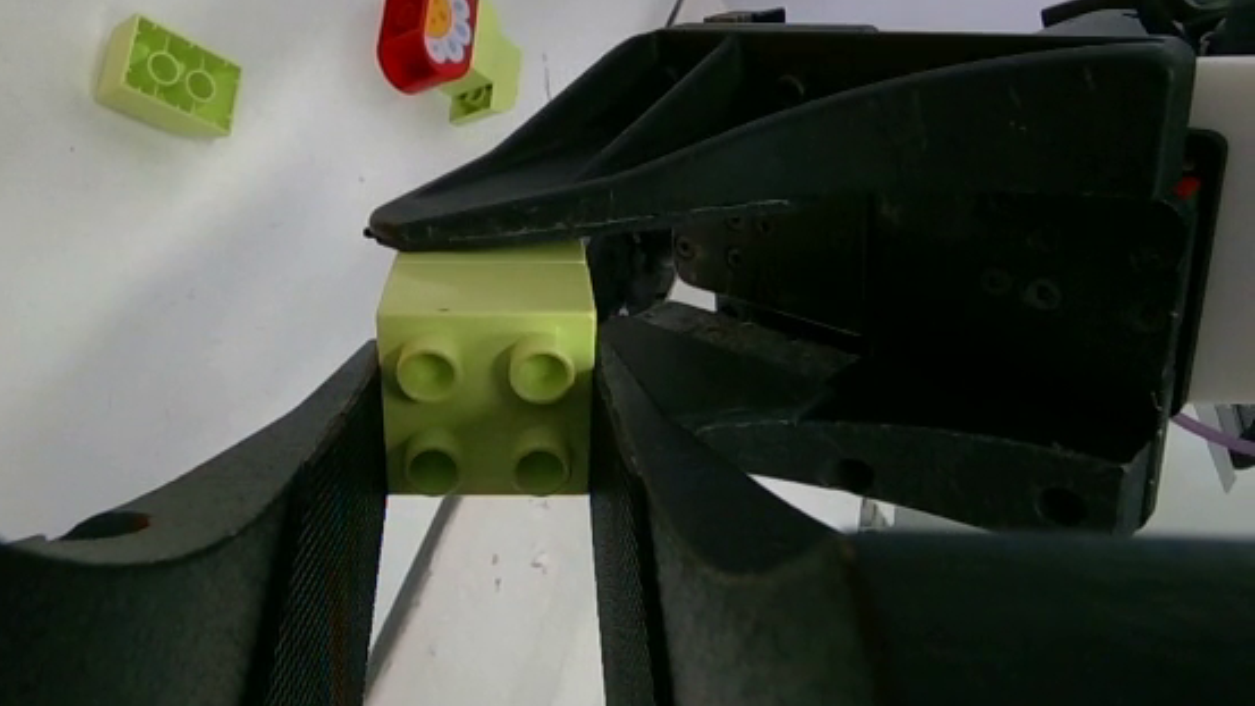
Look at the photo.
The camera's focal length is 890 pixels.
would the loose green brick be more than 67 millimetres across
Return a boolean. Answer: false
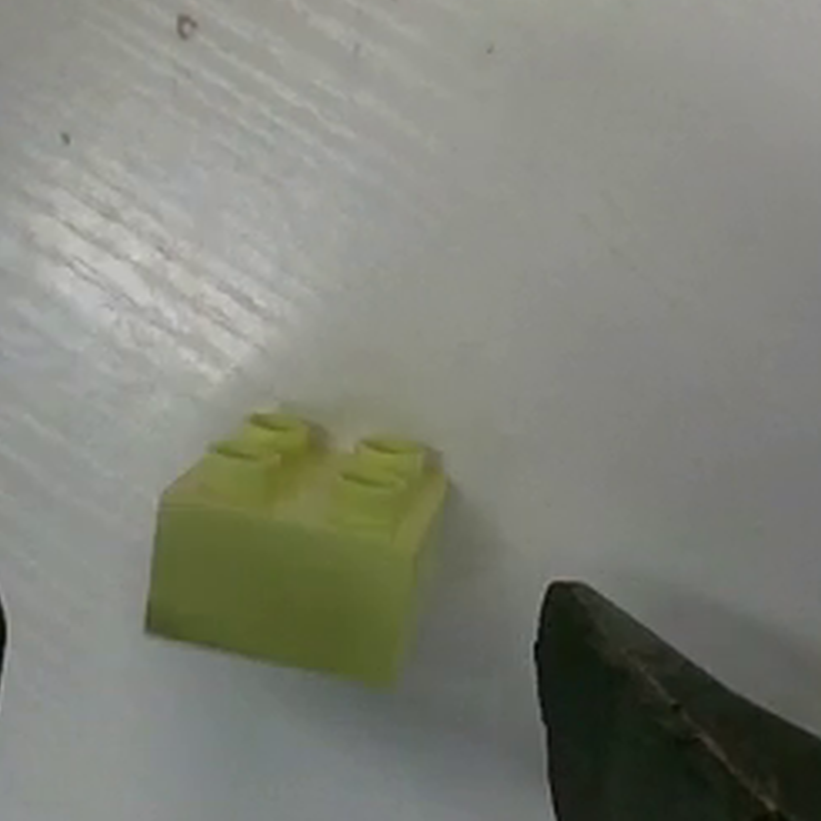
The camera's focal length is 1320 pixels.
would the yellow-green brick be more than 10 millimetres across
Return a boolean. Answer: true
